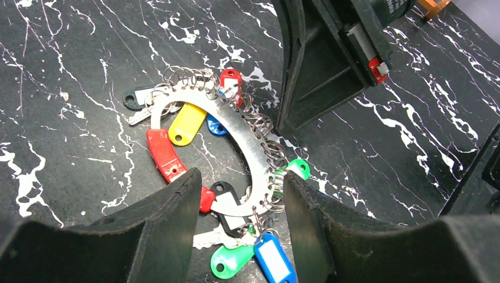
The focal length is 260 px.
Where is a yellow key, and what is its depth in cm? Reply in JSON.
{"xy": [191, 115], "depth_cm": 23.0}
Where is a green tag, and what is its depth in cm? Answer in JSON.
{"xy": [228, 260], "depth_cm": 19.2}
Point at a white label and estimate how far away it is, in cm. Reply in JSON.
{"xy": [271, 256], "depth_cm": 20.1}
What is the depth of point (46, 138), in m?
0.195
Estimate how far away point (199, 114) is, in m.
0.232
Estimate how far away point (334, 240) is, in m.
0.064
